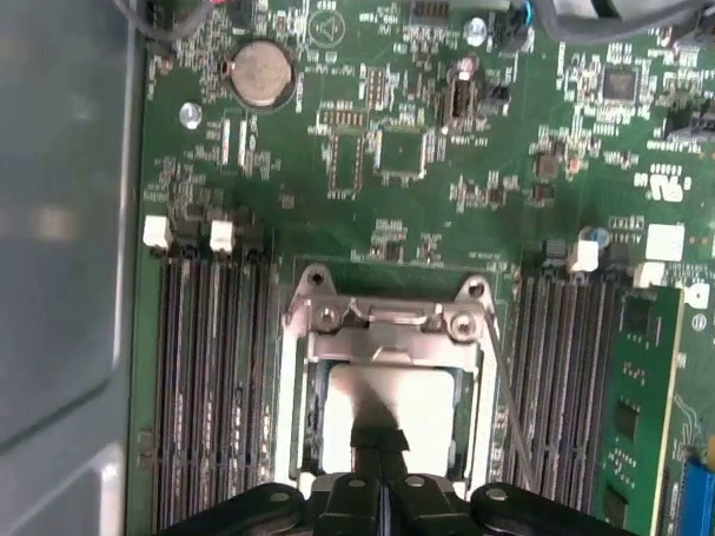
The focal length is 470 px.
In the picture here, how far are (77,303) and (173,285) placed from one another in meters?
0.03

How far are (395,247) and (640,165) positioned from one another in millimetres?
93

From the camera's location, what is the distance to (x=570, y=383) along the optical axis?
167mm

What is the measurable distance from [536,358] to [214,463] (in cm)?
12.2

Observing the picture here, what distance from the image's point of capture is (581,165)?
166 millimetres

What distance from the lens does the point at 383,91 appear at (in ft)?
0.53

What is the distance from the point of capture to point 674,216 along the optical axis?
6.62 inches

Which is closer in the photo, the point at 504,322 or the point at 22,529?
the point at 22,529

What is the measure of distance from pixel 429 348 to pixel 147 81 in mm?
134

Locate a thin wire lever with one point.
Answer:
(510, 399)

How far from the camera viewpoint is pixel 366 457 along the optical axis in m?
0.13

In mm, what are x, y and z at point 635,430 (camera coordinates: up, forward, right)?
(-52, 149, 89)

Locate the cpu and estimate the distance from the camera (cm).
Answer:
(421, 396), 16.0 cm

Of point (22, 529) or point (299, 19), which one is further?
point (299, 19)

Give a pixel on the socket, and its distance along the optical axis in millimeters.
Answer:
[381, 323], 161 millimeters

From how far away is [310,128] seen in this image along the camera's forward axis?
162mm

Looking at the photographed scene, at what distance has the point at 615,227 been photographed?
0.17m

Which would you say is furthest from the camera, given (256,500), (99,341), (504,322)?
(504,322)

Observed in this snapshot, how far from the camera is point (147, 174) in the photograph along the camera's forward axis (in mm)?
161

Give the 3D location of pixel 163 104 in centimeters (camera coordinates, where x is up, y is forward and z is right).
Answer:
(5.7, 16.0, -6.7)

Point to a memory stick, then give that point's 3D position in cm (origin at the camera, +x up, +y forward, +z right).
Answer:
[634, 418], at (-4.9, 15.0, 8.9)
